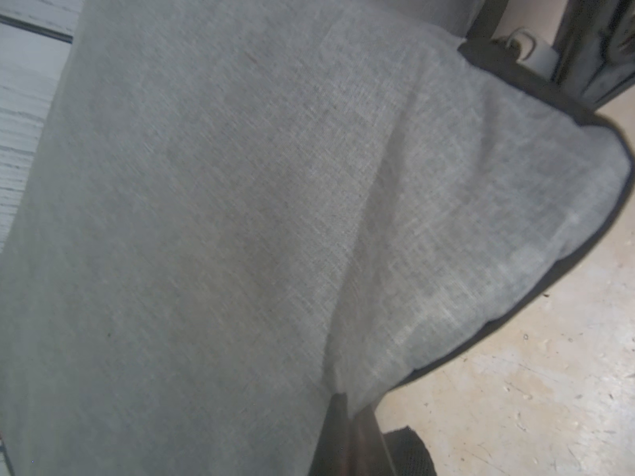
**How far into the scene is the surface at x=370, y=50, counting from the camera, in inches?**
Approximately 3.2 in.

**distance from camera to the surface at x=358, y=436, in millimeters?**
Approximately 69 mm.

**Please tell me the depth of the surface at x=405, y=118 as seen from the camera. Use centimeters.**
Approximately 7.5 cm.

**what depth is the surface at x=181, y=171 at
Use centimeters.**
Approximately 11.9 cm.

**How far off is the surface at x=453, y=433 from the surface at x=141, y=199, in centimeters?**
Approximately 20.6 cm.

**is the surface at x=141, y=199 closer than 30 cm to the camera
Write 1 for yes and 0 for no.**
1

